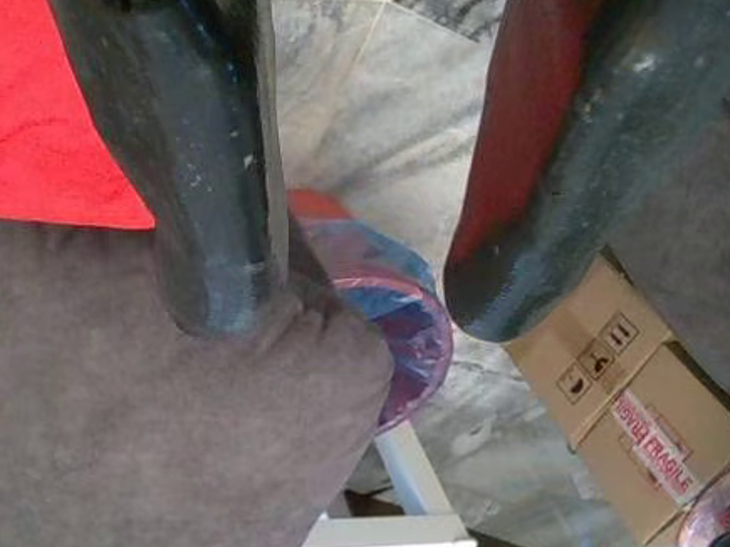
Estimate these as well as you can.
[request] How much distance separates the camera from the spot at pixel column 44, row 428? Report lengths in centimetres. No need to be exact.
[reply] About 31 centimetres.
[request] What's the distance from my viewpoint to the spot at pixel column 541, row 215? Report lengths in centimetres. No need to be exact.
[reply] About 7 centimetres.
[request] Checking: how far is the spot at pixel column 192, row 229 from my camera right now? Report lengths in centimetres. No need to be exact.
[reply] About 7 centimetres.
